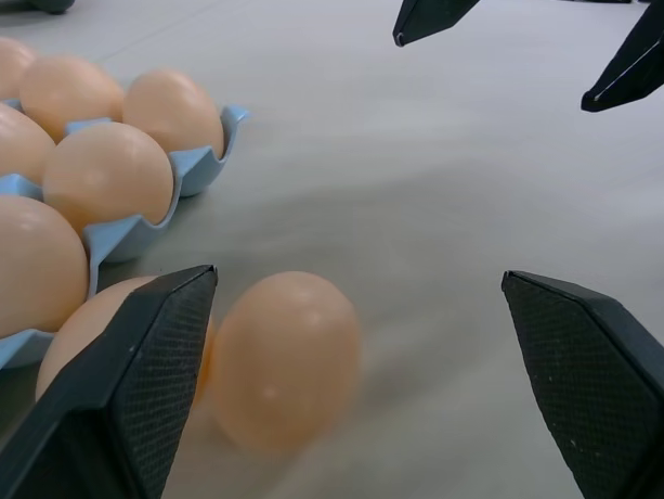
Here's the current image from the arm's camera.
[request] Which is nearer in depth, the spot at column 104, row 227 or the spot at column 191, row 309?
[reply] spot at column 191, row 309
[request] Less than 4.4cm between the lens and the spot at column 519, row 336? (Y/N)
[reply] N
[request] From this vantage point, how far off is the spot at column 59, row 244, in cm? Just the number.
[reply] 12.7
